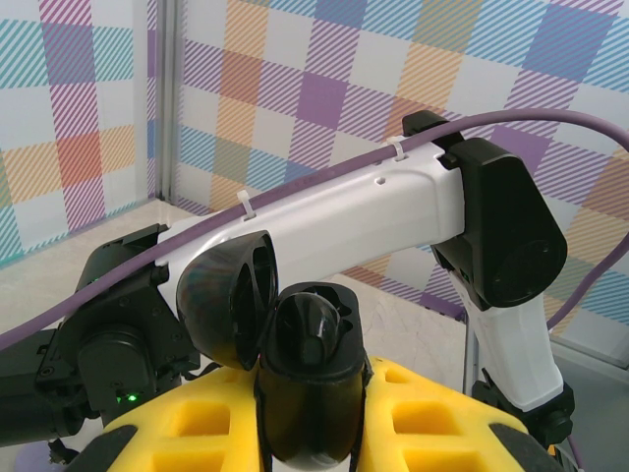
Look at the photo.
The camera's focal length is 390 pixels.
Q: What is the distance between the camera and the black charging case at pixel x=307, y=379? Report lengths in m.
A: 0.065
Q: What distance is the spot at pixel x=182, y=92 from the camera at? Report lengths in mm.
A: 834
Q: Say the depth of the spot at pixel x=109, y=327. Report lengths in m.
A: 0.202
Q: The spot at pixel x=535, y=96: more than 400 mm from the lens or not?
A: yes
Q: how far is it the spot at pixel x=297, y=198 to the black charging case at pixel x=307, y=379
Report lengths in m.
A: 0.166
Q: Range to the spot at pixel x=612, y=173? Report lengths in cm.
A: 60.2
